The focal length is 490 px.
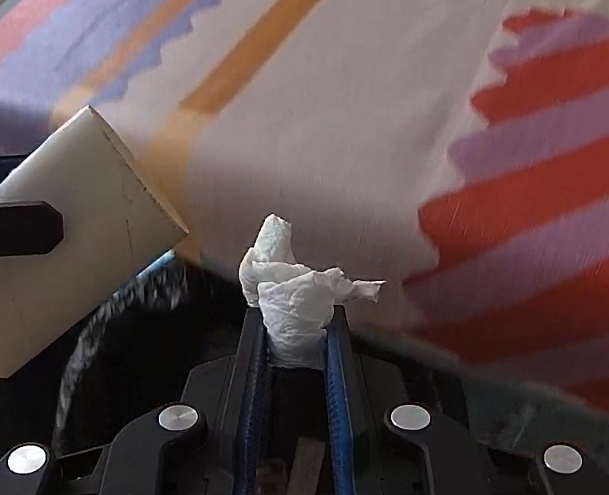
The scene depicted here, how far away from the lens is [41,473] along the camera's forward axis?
64mm

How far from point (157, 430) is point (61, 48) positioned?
30.8 cm

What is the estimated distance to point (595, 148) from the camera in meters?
0.148

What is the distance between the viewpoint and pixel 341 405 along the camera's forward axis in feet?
0.284

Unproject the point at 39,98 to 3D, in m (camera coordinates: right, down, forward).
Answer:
(-0.164, -0.089, 0.261)

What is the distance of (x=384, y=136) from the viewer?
175mm

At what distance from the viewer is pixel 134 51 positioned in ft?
0.839

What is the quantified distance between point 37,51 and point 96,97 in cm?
12.0

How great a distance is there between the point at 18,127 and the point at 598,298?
1.055 feet

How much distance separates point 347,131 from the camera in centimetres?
18.0

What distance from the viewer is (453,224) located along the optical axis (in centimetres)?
15.0

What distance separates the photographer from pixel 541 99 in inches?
6.52

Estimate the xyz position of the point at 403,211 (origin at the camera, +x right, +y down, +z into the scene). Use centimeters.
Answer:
(3.2, -1.1, 15.8)

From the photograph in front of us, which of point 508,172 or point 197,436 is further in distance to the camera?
point 508,172

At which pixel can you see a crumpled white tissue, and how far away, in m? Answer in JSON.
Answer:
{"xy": [297, 291], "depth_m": 0.111}

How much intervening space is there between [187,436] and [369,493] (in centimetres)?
3.1

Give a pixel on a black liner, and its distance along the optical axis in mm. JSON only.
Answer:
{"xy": [113, 334], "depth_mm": 290}

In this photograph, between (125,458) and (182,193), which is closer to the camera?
(125,458)

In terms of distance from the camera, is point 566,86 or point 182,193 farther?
point 182,193
